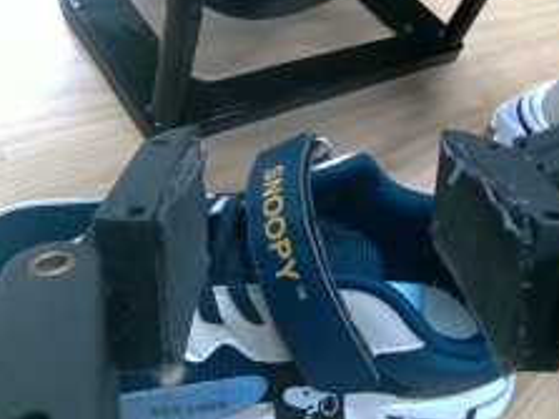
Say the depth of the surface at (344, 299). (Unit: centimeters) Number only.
16.6
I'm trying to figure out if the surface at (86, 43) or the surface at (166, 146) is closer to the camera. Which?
surface at (166, 146)
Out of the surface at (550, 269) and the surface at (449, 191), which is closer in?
surface at (550, 269)
